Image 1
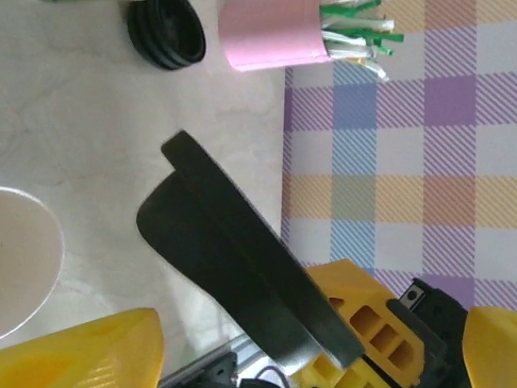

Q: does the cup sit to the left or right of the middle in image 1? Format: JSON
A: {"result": "left"}
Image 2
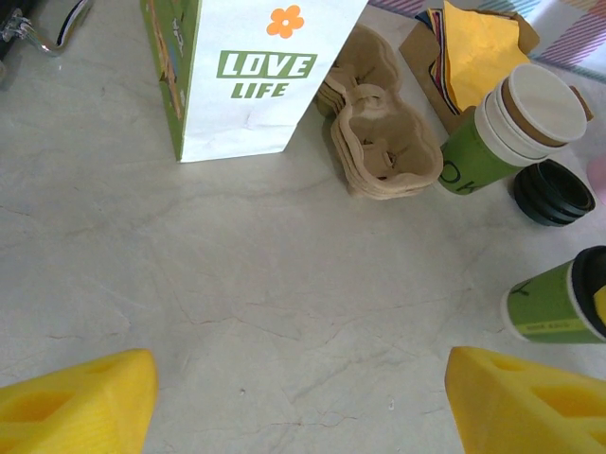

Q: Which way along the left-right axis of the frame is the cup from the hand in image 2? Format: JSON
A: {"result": "right"}
